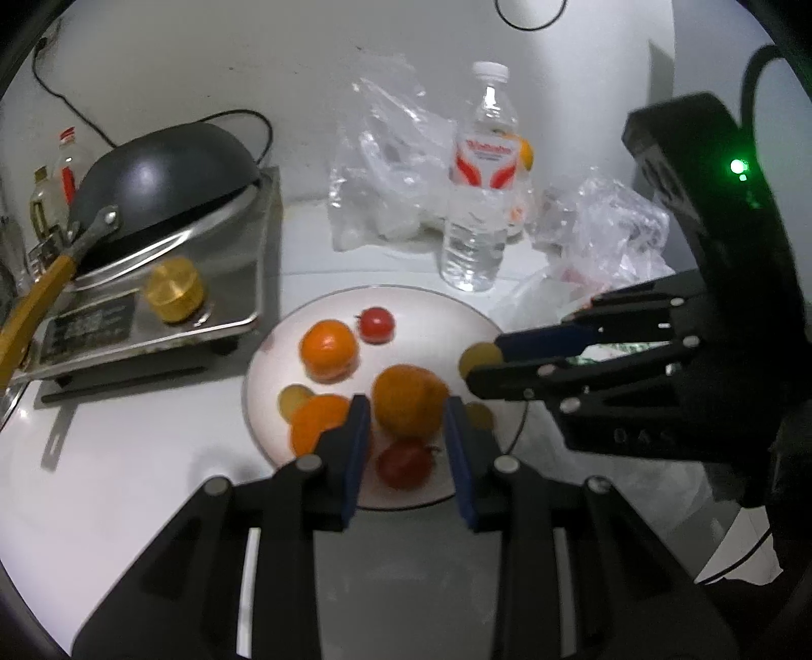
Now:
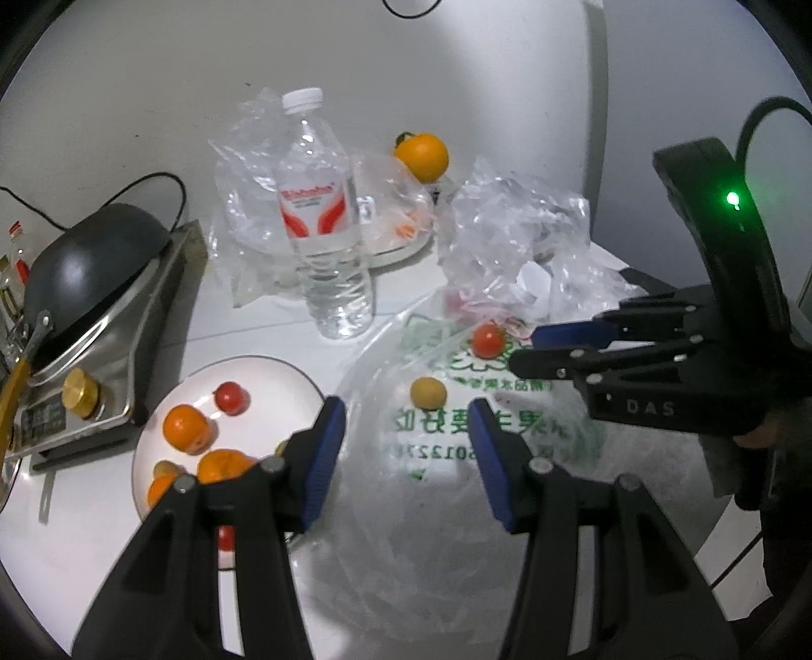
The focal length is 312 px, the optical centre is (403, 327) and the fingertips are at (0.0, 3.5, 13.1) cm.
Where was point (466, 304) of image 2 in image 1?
[588, 275]
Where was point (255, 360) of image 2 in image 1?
[407, 291]
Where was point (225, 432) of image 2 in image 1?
[368, 362]
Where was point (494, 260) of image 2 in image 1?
[603, 246]
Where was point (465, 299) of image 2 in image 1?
[582, 272]
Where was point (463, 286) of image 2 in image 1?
[577, 263]
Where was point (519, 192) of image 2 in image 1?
[625, 196]
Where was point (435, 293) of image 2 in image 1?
[549, 268]
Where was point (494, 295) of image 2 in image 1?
[608, 272]
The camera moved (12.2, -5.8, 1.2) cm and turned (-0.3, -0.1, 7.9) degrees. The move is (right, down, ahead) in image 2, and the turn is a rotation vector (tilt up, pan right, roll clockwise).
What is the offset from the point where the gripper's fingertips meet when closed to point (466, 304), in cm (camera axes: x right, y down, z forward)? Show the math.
In image 1: (588, 275)
Lens distortion: too large to triangulate
Depth ~ 25.3 cm
Right of the camera = (x - centre x) * depth / focal length = (466 - 403) * 25.3 / 312 = 5.1 cm
Down from the camera = (y - centre y) * depth / focal length = (304 - 327) * 25.3 / 312 = -1.9 cm
From the fingertips = (right, down, depth) - fingertips = (5.1, -1.9, 25.3) - (0.0, 3.5, 13.1) = (5.1, -5.4, 12.2) cm
Is that point where the fingertips would close? no
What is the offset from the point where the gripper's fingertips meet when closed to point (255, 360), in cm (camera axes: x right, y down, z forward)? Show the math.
In image 1: (407, 291)
Lens distortion: too large to triangulate
Depth ~ 23.9 cm
Right of the camera ~ -12.4 cm
Down from the camera ~ 2.8 cm
From the fingertips = (right, down, depth) - fingertips = (-12.4, 2.8, 23.9) - (0.0, 3.5, 13.1) = (-12.4, -0.7, 10.8) cm
Is that point where the fingertips would close? no
